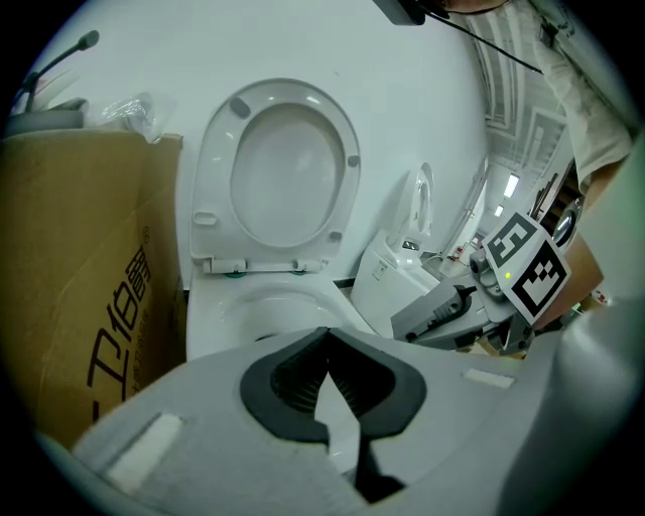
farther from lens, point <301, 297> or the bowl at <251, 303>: point <301, 297>
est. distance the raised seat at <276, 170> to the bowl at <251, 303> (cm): 32
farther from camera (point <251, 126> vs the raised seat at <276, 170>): raised seat at <276, 170>
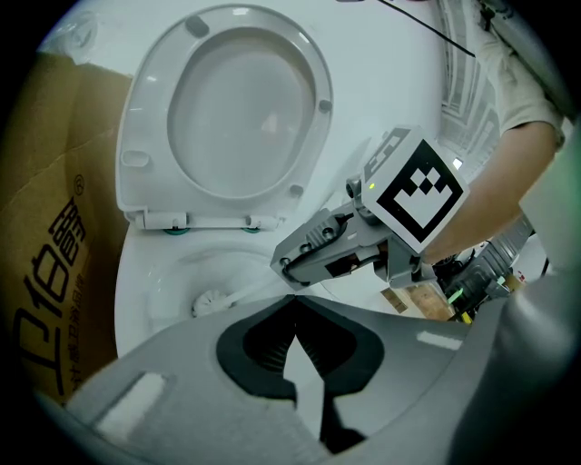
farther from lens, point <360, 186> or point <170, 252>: point <170, 252>
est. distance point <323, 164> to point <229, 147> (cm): 58
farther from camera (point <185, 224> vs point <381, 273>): point <185, 224>
